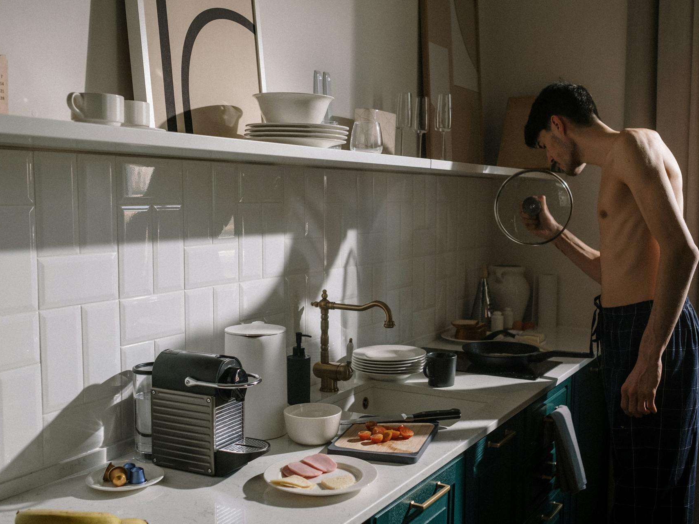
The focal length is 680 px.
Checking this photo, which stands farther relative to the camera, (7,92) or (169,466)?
(169,466)

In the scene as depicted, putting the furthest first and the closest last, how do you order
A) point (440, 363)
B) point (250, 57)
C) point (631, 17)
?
1. point (631, 17)
2. point (440, 363)
3. point (250, 57)

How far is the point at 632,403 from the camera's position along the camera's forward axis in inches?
83.7

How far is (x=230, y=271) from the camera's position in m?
1.81

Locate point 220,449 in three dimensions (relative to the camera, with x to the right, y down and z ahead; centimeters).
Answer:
(-27, 39, 142)

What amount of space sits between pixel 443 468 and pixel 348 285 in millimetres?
844

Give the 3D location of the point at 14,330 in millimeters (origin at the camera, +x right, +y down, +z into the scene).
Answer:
(-644, 132, 1307)

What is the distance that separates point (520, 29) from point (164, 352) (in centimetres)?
248

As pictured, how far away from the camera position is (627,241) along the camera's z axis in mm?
2216

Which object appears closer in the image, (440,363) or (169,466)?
(169,466)

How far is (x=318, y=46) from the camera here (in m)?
2.14

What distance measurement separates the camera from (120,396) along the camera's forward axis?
1.53 meters

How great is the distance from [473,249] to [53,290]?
215 cm

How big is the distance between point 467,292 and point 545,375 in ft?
2.92

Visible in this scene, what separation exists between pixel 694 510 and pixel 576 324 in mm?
894

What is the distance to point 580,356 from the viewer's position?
99.3 inches

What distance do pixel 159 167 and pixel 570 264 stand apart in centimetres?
216

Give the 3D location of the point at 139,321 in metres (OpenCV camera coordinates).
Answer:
(-0.48, 0.14, 1.56)

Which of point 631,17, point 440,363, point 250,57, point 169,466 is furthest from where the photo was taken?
point 631,17

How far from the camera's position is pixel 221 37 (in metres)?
1.69

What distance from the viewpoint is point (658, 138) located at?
2.23m

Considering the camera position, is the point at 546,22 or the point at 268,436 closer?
the point at 268,436

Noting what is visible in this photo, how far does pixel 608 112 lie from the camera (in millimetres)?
3005
